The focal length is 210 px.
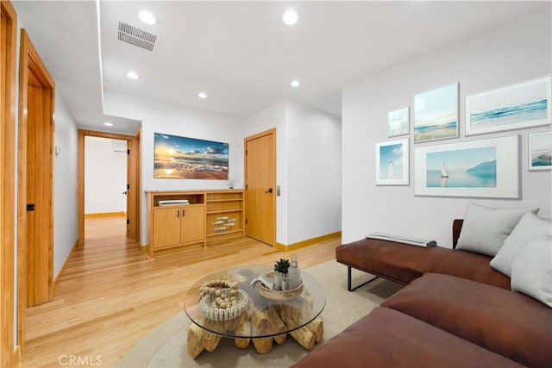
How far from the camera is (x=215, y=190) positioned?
402 centimetres

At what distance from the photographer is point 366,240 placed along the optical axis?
2.39 metres

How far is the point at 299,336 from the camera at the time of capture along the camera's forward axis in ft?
4.86

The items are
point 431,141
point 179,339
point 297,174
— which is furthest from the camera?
point 297,174

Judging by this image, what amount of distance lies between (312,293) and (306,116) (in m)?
3.25

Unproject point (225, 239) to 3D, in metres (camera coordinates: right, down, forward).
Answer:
(-1.02, 1.11, 4.30)

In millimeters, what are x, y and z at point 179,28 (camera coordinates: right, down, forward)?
(-910, -1469, 2014)

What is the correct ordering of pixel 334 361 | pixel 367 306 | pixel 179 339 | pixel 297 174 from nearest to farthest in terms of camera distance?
pixel 334 361 < pixel 179 339 < pixel 367 306 < pixel 297 174

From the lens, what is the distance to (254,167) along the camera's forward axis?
4.48 meters

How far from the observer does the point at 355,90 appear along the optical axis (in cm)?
312

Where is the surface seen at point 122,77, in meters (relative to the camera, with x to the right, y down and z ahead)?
(-2.10, -1.46, 2.90)

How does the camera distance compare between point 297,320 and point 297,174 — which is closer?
point 297,320

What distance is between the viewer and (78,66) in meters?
2.06

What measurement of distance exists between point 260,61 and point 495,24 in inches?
91.3

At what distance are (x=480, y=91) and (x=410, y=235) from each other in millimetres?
1633

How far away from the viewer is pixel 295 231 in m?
3.77

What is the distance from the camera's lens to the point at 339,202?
181 inches

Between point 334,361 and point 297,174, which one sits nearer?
point 334,361

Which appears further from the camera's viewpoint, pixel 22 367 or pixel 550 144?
pixel 550 144

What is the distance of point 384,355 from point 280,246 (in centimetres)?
299

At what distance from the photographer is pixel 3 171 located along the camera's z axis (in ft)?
4.04

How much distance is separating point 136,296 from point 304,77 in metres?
3.30

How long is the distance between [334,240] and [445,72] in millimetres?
3156
